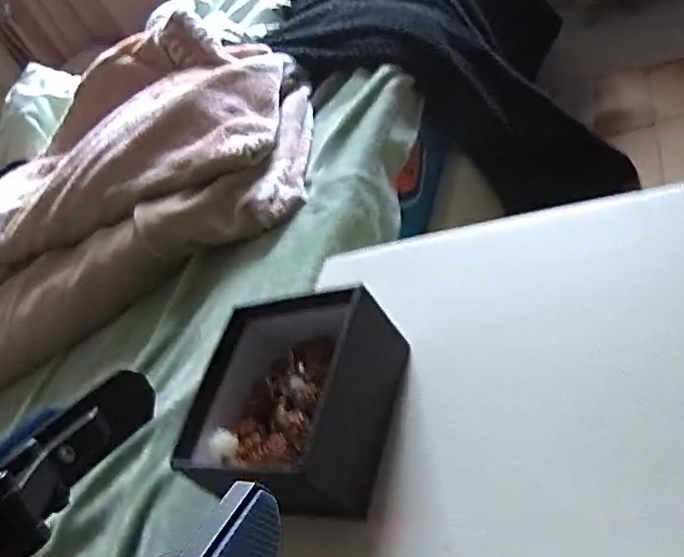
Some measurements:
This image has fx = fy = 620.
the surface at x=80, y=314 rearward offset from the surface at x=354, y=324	0.322 meters
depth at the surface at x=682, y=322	0.272 meters
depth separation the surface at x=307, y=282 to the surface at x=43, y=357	0.189 meters
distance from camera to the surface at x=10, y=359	0.709 meters
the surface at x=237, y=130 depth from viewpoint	0.626 meters
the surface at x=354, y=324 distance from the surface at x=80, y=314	0.442 meters
